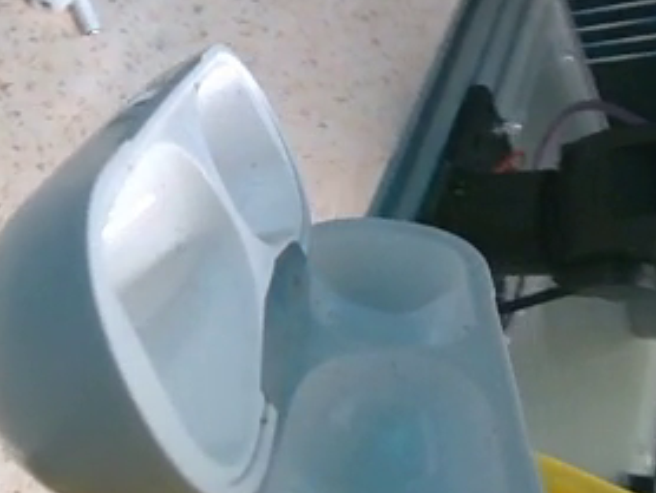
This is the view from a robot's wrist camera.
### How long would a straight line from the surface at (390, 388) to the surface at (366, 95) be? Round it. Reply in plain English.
Around 17 in.

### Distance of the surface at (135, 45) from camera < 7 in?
nope

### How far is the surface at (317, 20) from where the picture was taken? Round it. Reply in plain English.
Roughly 17 in from the viewpoint.

